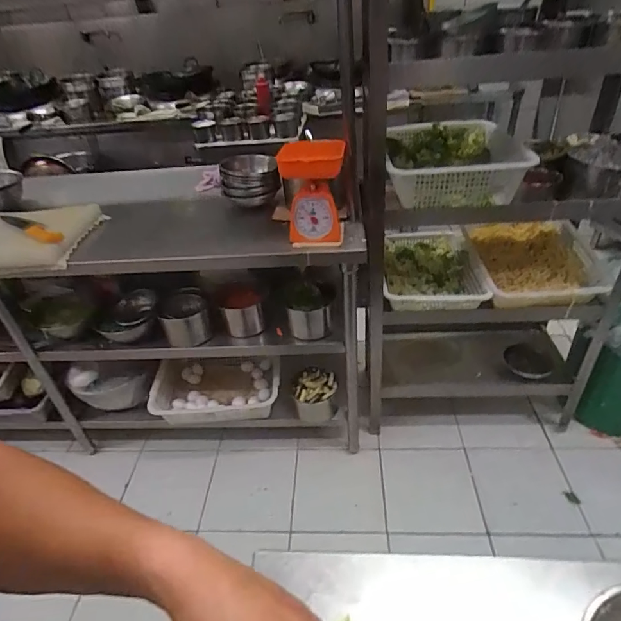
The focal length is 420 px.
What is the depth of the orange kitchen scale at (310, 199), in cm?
106.6
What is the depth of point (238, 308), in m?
1.312
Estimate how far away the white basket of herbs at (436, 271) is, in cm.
140.9
